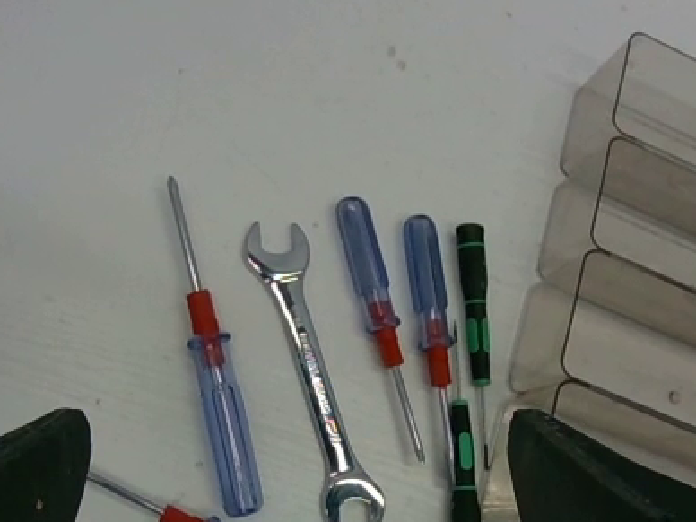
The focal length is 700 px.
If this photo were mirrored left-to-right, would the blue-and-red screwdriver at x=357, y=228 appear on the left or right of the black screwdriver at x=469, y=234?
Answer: right
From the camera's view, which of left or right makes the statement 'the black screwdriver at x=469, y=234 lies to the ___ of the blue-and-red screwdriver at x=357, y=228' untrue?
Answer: left
